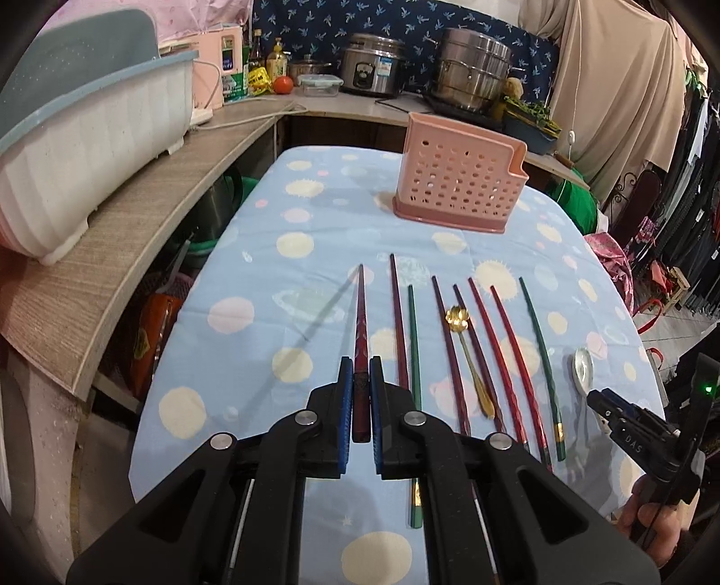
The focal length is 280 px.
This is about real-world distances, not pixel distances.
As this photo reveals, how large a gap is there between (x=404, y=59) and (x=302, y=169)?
0.78 meters

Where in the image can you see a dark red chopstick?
(361, 324)

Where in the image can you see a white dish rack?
(90,149)

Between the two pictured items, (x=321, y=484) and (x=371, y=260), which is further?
(x=371, y=260)

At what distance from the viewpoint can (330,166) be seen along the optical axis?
482mm

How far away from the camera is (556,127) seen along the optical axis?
0.67 meters

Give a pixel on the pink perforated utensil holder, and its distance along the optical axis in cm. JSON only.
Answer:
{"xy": [459, 180], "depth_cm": 33.8}

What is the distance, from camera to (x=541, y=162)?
2.337 ft

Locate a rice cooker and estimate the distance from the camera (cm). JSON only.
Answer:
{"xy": [371, 65], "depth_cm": 74.3}

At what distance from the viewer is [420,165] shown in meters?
0.33

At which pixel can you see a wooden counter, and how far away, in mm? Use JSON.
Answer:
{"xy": [149, 225], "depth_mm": 229}

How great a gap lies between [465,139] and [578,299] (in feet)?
0.94

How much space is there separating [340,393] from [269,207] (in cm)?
34.6

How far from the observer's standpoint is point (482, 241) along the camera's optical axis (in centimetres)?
37.5

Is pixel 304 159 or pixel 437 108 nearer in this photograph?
pixel 304 159

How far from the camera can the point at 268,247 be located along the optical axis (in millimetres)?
318

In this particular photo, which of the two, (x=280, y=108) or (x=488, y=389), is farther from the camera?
(x=280, y=108)

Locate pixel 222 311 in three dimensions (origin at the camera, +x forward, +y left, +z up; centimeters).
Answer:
(25.3, 13.8, -2.0)

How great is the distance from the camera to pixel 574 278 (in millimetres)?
356

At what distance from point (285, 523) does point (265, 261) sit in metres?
0.29

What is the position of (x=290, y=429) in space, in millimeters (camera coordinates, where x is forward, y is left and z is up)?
(67, 19, -37)

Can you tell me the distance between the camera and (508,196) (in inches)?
13.79
